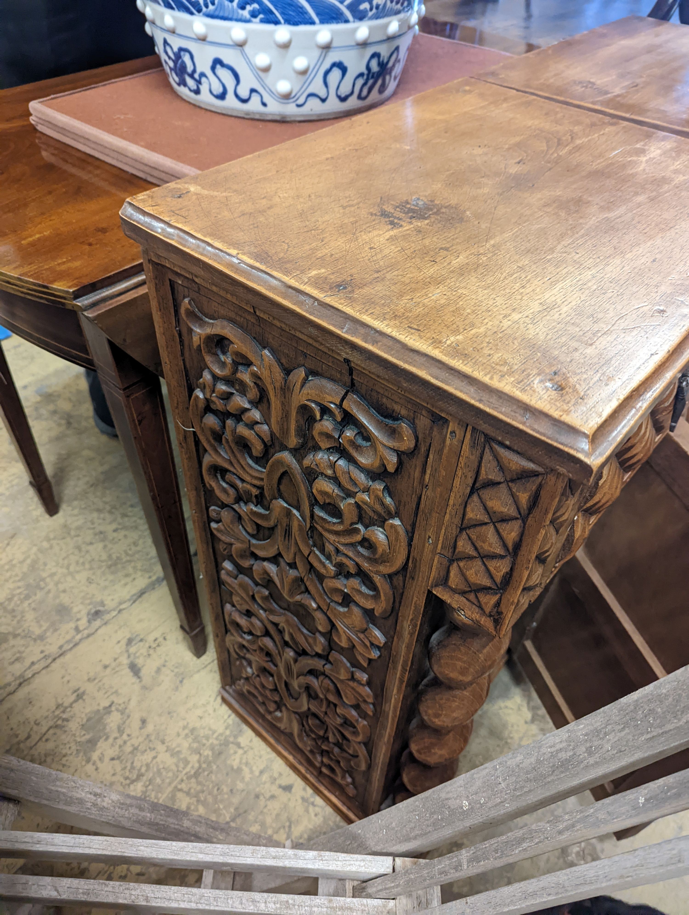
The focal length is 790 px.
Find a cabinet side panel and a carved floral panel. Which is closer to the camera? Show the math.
Cabinet side panel: at (184, 442), depth ≈ 107.7 cm
Carved floral panel: at (301, 540), depth ≈ 97.7 cm
Depths: 97.7 < 107.7
Answer: carved floral panel
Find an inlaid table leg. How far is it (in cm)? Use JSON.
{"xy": [151, 469], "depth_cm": 123.4}
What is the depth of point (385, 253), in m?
0.809
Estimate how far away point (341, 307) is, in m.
0.743
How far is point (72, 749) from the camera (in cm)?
145.1
